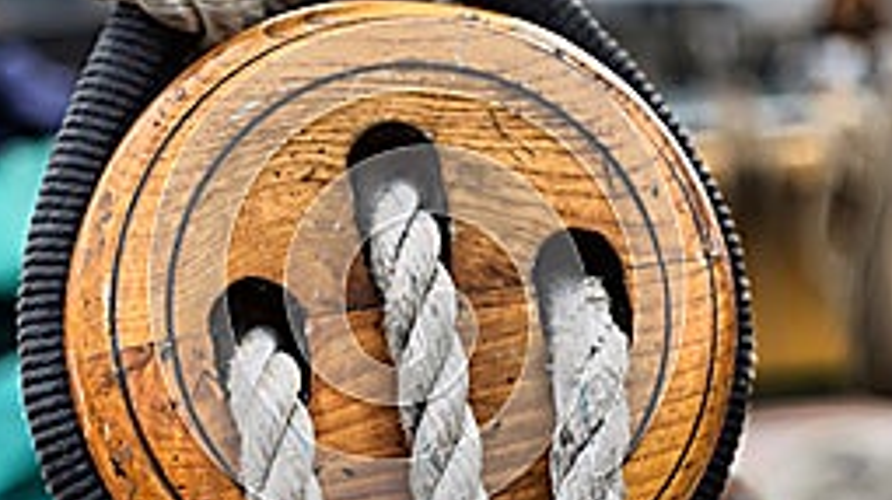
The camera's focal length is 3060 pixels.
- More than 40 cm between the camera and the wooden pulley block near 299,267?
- yes
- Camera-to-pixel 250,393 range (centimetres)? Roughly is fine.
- 79 cm
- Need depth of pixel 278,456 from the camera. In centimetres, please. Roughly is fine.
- 78 cm
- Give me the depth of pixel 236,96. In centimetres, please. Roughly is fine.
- 82 cm
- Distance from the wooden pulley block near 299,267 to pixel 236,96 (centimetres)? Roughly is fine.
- 5 cm
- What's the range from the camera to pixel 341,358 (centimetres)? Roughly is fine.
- 80 cm
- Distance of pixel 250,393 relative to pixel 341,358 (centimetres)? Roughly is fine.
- 3 cm
